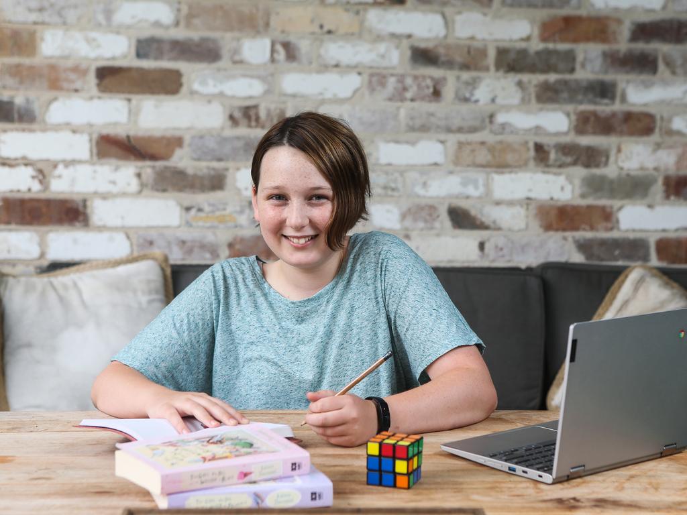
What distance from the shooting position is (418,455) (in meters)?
0.91

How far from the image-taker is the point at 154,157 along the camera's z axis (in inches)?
91.4

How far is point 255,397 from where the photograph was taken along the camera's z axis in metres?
1.52

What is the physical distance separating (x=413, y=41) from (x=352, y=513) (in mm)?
1852

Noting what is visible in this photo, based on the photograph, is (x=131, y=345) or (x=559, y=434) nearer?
(x=559, y=434)

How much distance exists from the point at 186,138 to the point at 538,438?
158 centimetres

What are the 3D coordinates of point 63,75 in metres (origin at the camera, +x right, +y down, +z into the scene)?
(-0.85, -0.55, 2.28)

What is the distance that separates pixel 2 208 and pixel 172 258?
0.53 m

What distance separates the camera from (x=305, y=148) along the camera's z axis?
1.42m

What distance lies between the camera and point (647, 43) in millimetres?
2398

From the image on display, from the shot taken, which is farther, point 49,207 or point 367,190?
point 49,207

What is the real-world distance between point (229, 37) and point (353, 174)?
1.07 metres

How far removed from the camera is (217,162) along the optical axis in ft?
7.68

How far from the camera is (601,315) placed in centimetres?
211

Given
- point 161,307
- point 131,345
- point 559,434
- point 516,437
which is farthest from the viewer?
point 161,307

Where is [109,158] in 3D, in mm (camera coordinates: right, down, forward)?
(-722, -305, 2309)

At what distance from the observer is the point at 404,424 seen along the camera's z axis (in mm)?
1154

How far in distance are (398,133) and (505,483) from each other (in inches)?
62.6

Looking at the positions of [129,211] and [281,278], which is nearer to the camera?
[281,278]

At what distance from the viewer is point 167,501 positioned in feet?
2.57

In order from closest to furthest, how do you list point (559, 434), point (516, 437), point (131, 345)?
point (559, 434)
point (516, 437)
point (131, 345)

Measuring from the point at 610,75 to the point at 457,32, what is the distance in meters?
0.51

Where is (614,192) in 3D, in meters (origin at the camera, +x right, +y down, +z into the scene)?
(0.87, -0.21, 2.41)
